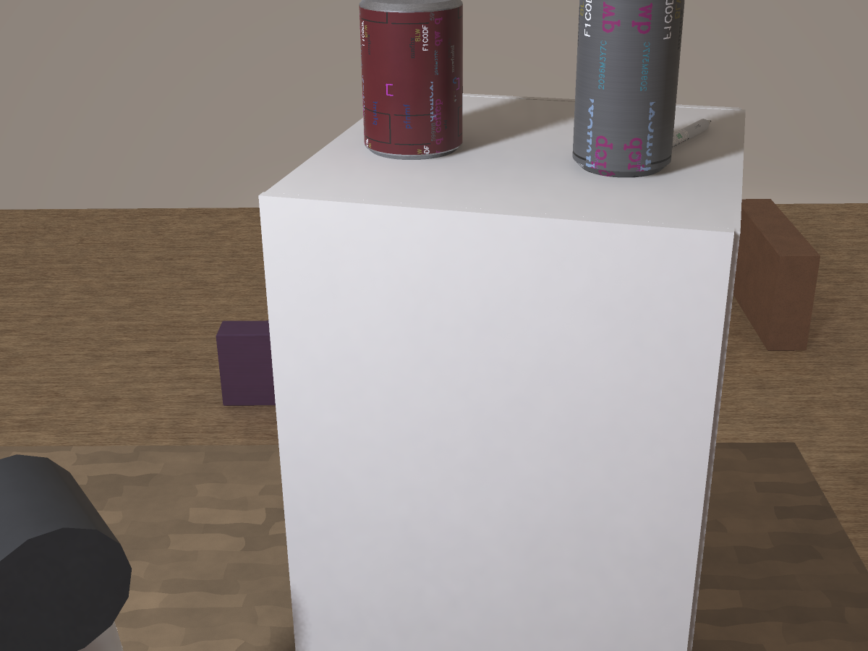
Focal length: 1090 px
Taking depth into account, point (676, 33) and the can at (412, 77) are 18.2 centimetres apart.
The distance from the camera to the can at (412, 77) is 76.1 centimetres.
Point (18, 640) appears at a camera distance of 69.2 centimetres.
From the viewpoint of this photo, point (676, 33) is 71.2 centimetres away.
